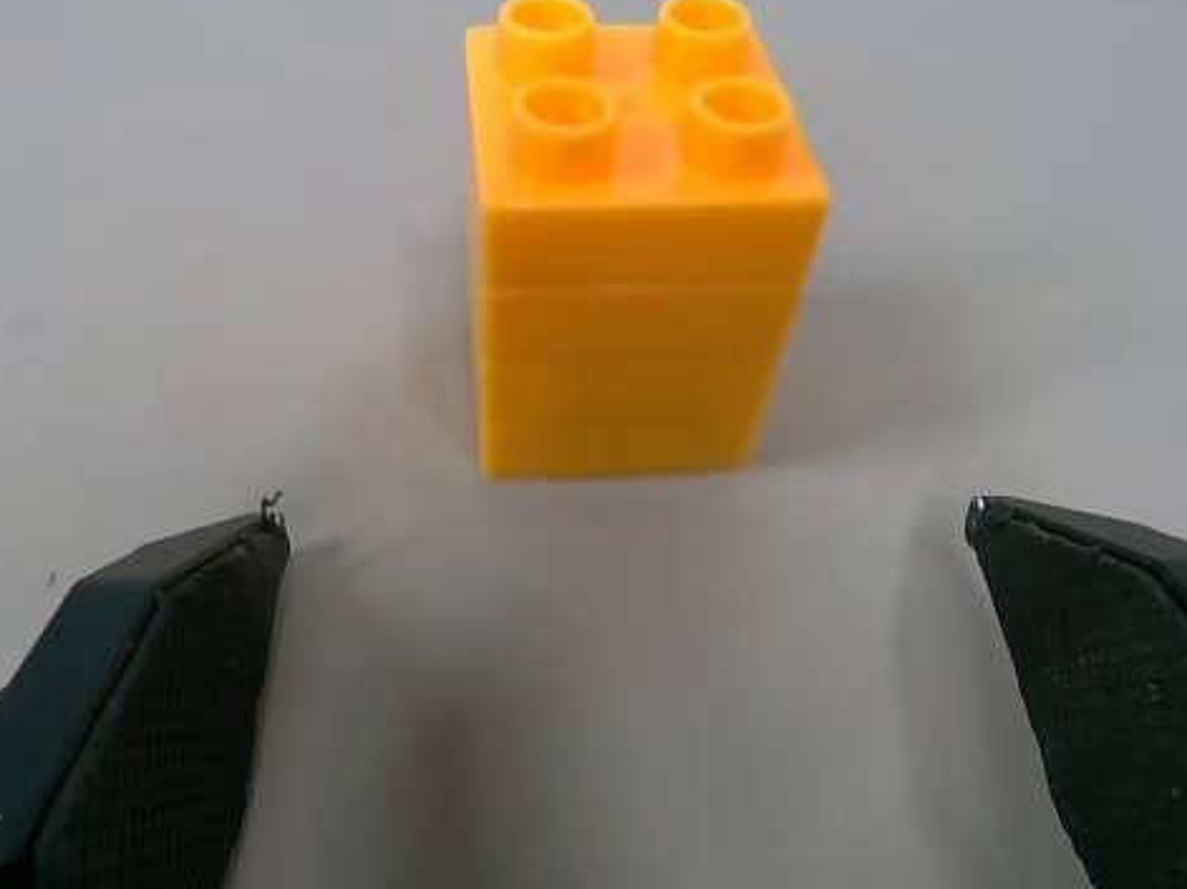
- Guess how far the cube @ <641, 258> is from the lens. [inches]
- 3 in
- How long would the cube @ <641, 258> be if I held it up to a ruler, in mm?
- 46 mm
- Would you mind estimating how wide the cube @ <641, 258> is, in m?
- 0.03 m
